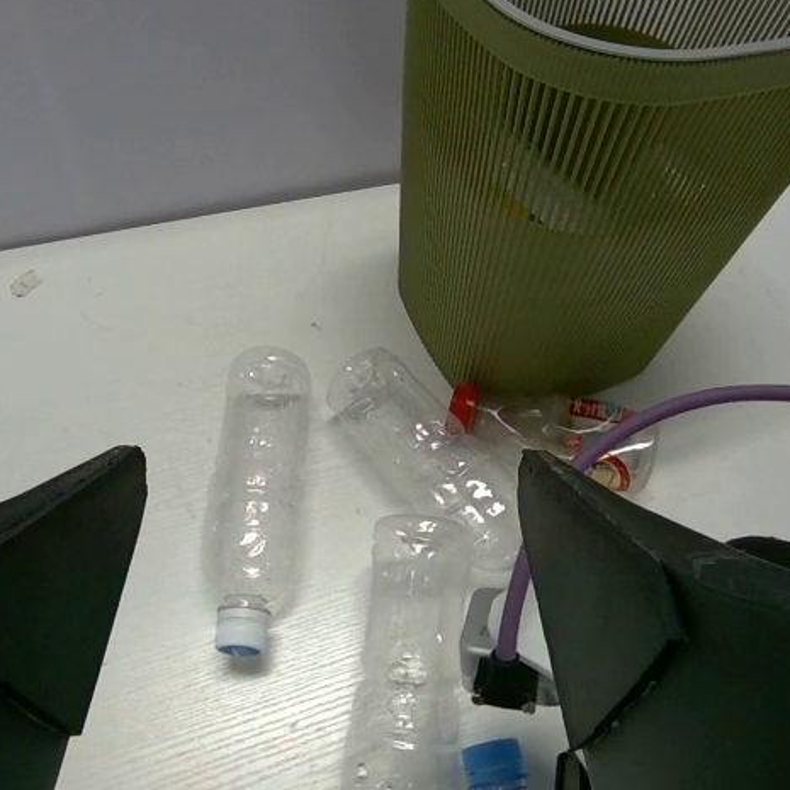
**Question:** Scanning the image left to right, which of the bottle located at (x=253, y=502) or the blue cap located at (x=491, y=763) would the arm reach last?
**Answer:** the blue cap

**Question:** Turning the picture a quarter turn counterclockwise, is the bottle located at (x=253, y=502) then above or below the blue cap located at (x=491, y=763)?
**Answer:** below

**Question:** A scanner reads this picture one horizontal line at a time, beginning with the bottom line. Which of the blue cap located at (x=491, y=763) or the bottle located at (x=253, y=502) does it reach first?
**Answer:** the blue cap

